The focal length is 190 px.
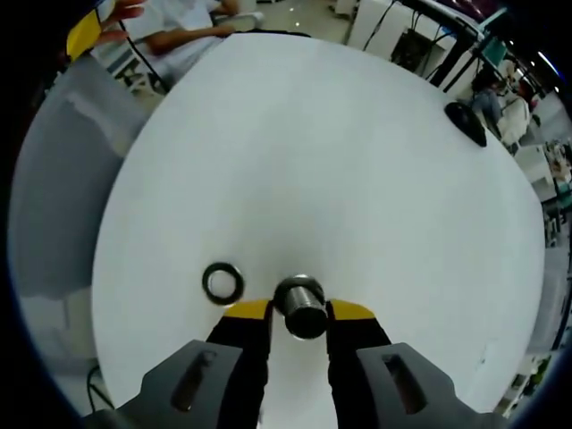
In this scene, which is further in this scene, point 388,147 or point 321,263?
point 388,147

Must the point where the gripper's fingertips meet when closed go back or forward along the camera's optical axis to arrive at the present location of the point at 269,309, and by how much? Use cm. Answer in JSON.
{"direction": "back", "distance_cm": 3.3}

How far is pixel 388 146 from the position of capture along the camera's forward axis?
168mm

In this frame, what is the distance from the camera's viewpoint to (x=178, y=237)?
5.42 inches

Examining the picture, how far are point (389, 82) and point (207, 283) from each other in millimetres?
330

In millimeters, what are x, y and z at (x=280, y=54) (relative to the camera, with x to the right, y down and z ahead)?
(-18, -237, 200)

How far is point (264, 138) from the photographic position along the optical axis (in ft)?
0.529

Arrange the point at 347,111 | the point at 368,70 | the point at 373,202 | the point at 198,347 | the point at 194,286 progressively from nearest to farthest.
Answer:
the point at 198,347 < the point at 194,286 < the point at 373,202 < the point at 347,111 < the point at 368,70

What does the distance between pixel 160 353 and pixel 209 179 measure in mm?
174

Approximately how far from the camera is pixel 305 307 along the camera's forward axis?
7.2cm

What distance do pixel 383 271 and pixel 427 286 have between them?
0.185ft

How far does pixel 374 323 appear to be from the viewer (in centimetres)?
7.3

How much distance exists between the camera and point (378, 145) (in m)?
0.167

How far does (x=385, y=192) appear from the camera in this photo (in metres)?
0.155

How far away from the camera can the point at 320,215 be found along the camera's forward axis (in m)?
0.147

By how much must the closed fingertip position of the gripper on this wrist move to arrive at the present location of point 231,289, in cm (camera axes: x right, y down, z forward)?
(-5.0, -0.8, 0.6)

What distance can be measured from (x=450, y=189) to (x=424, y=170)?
0.043 metres

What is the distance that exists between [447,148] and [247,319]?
0.932ft

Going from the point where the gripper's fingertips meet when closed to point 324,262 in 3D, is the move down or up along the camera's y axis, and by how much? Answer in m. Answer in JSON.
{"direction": "up", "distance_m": 0.028}

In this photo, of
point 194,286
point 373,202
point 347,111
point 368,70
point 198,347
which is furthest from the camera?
point 368,70

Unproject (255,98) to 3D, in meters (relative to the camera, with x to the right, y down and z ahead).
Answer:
(-0.040, -0.129, 0.174)

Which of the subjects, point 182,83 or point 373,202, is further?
point 182,83

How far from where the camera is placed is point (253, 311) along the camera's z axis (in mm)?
86

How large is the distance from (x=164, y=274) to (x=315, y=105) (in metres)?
0.218

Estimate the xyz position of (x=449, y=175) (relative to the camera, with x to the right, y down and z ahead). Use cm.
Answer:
(18.8, -5.1, 16.7)

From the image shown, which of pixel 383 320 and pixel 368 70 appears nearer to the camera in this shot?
pixel 383 320

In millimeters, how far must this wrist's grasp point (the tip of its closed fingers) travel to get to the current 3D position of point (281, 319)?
19
